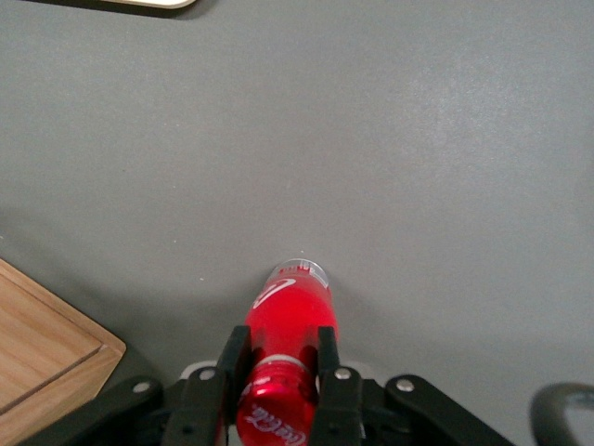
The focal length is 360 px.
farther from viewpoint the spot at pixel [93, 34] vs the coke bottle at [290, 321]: the spot at pixel [93, 34]
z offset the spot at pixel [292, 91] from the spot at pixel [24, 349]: 5.8 cm
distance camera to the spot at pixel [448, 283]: 29.7 cm
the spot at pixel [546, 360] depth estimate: 30.0 cm
